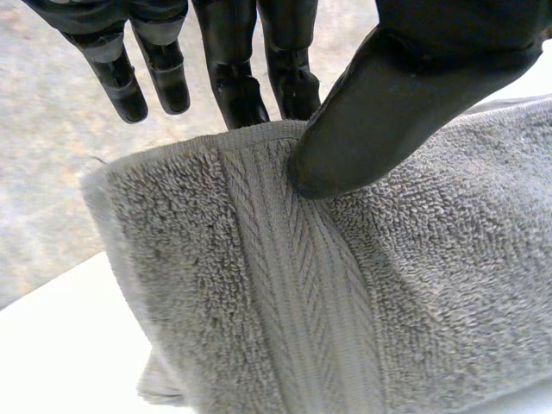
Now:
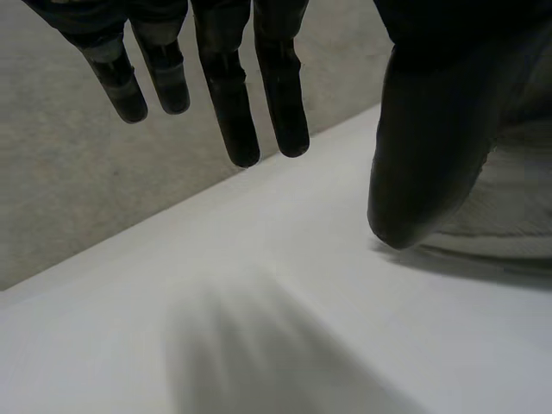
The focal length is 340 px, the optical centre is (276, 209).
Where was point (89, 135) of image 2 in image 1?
[111, 141]
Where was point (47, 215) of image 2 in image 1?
[76, 216]
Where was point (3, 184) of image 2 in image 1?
[36, 189]
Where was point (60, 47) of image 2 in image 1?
[83, 60]
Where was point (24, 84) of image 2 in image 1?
[52, 97]
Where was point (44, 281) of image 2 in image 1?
[79, 276]
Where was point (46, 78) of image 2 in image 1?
[71, 90]
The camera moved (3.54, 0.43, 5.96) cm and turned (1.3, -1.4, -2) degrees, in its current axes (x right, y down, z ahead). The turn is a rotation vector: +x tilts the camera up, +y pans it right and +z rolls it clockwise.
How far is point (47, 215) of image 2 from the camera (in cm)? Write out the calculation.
Match in image 1: (76, 216)
Lens distortion: small
Corrected for the turn = (76, 216) rotated by (-1.3, 1.4, 2) degrees = (87, 217)
Parallax in x = 87 - 47 = 40 px
Pixels from centre = 87 - 276 = -189 px
Depth = (focal length * move right - pixels from centre * move ahead) / parallax = (340 * 3.54 - (-189) * 5.96) / 40 = (1203.6 - (-1126.44)) / 40 = 2330.04 / 40 = 58.3 cm
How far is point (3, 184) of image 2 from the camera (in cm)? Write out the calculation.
Match in image 1: (36, 189)
Lens distortion: small
Corrected for the turn = (36, 189) rotated by (-1.3, 1.4, 2) degrees = (49, 189)
Parallax in x = 49 - 3 = 46 px
Pixels from centre = 49 - 276 = -227 px
Depth = (focal length * move right - pixels from centre * move ahead) / parallax = (340 * 3.54 - (-227) * 5.96) / 46 = (1203.6 - (-1352.92)) / 46 = 2556.52 / 46 = 55.6 cm
